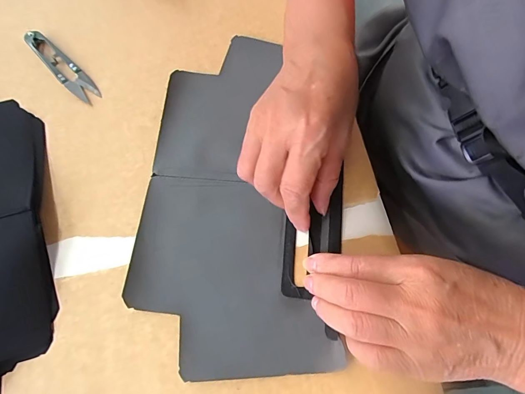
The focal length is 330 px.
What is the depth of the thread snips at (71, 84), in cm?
32.6
